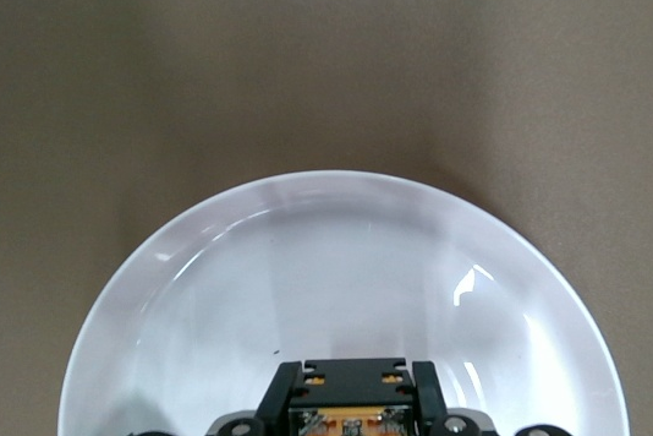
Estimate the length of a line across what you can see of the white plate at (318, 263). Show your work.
True span ≈ 16.4 cm
Edges: (84, 325), (594, 322)
Span in pixels = √((594 − 84)² + (325 − 322)²) = 510 px
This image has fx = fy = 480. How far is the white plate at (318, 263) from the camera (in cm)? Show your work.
Depth = focal length × true span / span in pixels = 480 × 16.4 / 510 = 15.4 cm
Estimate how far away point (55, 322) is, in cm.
17.3
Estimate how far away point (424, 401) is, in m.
0.131
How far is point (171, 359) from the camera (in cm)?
16.7
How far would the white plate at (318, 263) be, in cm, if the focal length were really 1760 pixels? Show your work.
Depth = focal length × true span / span in pixels = 1760 × 16.4 / 510 = 56.6 cm
